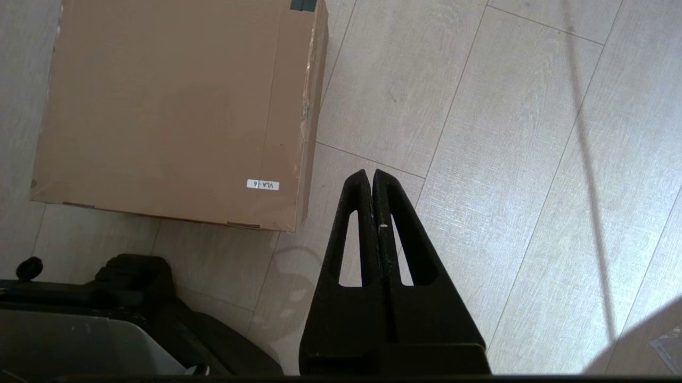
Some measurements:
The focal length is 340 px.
Measured from the camera, pixel (x=258, y=324) is 65 centimeters away.
The small white label at (x=262, y=184) sits 45 centimeters from the camera.
Relative to the camera, pixel (x=160, y=302) sits at a depth of 49 centimeters.
The distance between the lens and pixel (x=218, y=182) is 45 centimeters.
The camera sees pixel (x=579, y=191) at a depth of 64 centimeters.
Along the camera's viewing axis, pixel (x=212, y=251) is 64 centimeters out.
